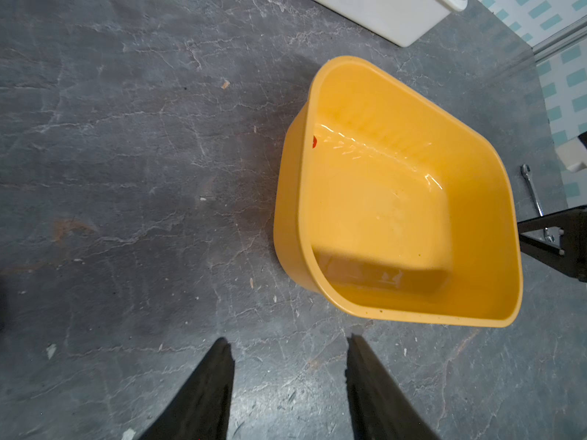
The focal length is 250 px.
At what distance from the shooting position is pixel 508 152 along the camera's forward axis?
1.420 ft

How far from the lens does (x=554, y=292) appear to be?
0.430m

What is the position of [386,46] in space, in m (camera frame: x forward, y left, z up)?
(0.305, -0.114, 0.203)

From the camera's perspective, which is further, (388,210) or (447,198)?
(447,198)

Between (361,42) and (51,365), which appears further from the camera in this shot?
(361,42)

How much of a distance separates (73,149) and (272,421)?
205 mm

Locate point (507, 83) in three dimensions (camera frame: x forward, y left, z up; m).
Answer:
(0.483, -0.411, 0.248)

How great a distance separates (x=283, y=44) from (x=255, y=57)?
36 mm

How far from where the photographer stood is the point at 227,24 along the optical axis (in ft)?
0.657

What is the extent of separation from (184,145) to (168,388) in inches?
5.69

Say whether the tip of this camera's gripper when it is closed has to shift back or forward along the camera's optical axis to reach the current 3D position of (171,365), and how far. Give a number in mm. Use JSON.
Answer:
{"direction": "forward", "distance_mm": 51}

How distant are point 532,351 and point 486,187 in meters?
0.256

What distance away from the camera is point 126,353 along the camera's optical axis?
0.137m

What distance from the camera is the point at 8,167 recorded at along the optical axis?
0.405ft

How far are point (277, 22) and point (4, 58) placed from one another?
0.646 ft

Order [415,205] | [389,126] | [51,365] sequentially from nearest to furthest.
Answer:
[51,365] → [389,126] → [415,205]

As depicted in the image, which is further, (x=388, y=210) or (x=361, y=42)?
(x=361, y=42)

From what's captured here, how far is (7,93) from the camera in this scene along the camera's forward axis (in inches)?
5.00

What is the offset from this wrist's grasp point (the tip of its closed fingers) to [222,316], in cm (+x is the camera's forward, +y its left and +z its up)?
(6.9, 4.5, -1.3)

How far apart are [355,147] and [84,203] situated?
22.0 cm

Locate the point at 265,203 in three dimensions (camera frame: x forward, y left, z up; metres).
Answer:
(0.193, 0.022, 0.013)

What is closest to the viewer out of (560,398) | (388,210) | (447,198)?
(388,210)

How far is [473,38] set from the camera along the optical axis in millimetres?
441

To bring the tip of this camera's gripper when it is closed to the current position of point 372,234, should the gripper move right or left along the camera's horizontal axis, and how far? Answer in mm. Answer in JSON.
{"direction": "right", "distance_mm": 78}

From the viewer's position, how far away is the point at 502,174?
0.849 ft

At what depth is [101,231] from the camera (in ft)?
0.457

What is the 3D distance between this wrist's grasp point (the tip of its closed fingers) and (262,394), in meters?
0.099
